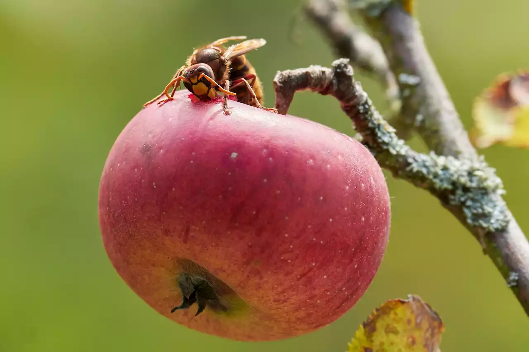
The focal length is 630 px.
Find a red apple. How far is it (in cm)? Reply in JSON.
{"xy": [243, 218], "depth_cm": 13.9}
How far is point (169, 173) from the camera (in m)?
0.141
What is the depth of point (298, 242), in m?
0.142
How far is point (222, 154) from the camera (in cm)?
13.9
